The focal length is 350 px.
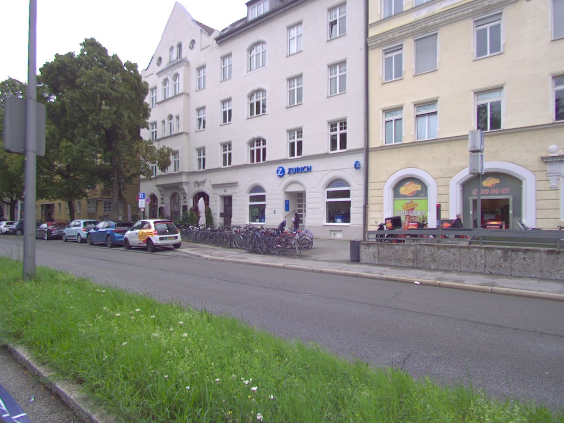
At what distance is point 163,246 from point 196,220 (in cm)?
1099

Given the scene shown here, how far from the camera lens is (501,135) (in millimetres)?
16462

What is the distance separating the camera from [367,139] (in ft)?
66.7

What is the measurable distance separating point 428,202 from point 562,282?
10.6m

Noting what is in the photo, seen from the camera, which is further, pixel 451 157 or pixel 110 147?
pixel 110 147

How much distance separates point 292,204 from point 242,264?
1292 centimetres

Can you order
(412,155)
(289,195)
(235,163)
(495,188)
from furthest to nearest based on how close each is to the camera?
(235,163)
(289,195)
(412,155)
(495,188)

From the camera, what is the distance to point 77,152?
2356 cm

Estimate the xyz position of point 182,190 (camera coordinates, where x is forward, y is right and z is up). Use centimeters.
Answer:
(3140, -903, 184)

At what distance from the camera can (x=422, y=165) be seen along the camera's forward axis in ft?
61.0

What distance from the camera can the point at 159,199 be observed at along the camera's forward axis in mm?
34392

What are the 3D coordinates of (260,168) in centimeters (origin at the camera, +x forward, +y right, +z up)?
(2586, -158, 310)

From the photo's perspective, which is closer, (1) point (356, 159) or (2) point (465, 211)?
(2) point (465, 211)

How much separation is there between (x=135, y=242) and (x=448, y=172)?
16197mm

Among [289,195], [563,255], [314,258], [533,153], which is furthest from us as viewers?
[289,195]

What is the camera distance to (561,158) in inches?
592

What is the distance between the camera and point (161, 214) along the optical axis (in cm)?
3390

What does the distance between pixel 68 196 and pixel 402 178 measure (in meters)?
26.7

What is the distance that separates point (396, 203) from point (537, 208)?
6.26m

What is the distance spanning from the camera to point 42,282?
20.7 feet

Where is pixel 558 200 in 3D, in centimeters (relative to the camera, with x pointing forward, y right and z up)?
(1518, 1157, 44)

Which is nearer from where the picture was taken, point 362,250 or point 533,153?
point 362,250

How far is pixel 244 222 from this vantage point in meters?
26.9
